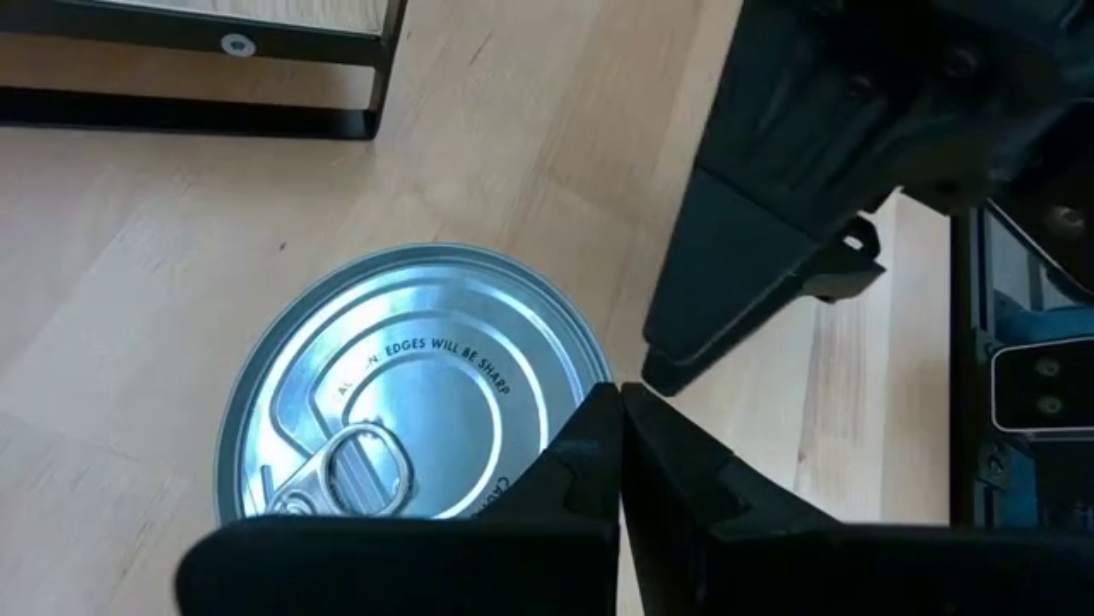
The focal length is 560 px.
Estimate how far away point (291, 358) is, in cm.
14.1
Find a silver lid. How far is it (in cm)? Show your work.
Pixel: (423, 370)
Endpoints: (236, 384), (609, 378)
Apparent span = sqrt((609 - 236)^2 + (384 - 378)^2) = 373 px
True span: about 9.9 cm
Depth = focal length * true span / apparent span = 560 * 9.9 / 373 = 14.9 cm
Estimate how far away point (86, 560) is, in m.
0.122
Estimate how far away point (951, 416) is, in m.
0.267
